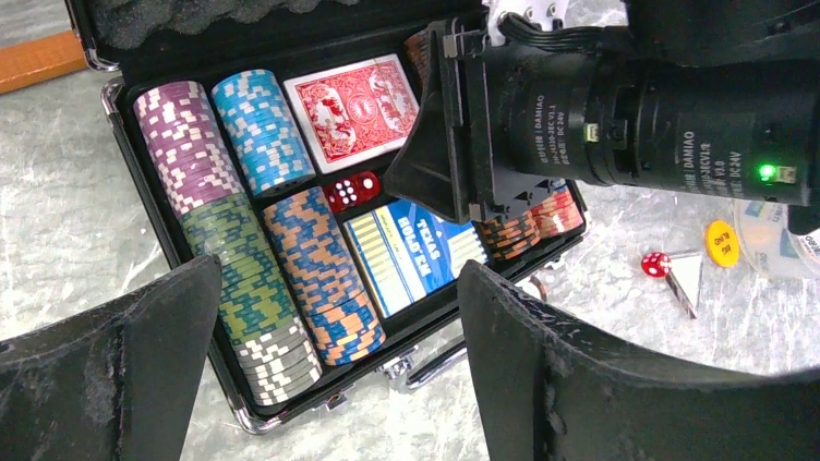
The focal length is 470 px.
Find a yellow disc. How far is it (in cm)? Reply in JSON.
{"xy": [722, 242], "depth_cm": 48.9}
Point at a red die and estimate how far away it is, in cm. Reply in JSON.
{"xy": [658, 262], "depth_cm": 43.1}
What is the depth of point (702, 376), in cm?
5.7
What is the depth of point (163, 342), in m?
0.105
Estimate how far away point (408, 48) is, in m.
0.337
